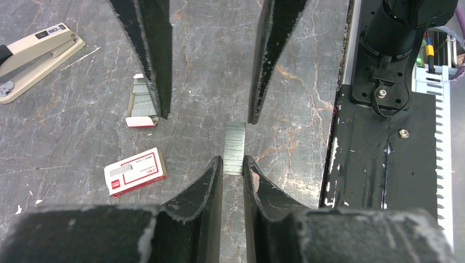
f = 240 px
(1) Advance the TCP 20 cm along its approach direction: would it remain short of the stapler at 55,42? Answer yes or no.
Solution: yes
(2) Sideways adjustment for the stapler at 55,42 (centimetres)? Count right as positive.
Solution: -26.7
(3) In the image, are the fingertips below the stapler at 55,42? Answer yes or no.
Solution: yes
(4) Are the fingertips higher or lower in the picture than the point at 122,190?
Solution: higher
